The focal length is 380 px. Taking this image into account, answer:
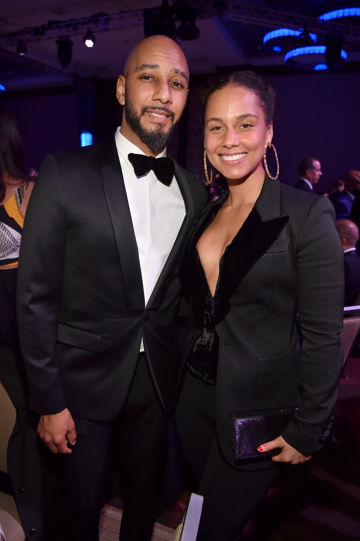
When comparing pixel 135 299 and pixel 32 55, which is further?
pixel 32 55

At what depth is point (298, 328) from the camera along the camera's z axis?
2.89 meters

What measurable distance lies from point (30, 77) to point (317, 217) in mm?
14067

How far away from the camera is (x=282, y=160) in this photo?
10.1 meters

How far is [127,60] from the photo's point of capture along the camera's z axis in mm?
1625

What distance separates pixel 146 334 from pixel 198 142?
10586 millimetres

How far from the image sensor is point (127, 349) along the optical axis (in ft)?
4.80

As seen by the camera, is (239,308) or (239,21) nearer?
(239,308)

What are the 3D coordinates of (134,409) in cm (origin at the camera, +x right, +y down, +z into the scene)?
(-19, 58, 159)

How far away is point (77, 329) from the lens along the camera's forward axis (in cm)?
144

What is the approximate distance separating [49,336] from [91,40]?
805cm

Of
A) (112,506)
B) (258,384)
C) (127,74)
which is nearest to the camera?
(258,384)

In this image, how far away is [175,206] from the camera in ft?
5.31

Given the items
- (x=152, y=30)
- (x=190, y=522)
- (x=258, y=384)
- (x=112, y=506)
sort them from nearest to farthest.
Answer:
(x=190, y=522) < (x=258, y=384) < (x=112, y=506) < (x=152, y=30)

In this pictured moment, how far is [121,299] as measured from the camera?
1.42 m

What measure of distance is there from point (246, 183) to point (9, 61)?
35.8ft

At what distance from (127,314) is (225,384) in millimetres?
441

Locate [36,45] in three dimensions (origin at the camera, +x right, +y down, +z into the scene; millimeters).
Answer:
(-3638, -5710, 9672)

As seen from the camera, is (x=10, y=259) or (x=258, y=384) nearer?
(x=258, y=384)

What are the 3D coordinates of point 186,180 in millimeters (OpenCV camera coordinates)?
(28, -394, 1670)

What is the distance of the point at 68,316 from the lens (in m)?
1.44

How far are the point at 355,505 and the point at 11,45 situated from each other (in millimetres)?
11040

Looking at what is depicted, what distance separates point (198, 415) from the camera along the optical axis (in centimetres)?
155
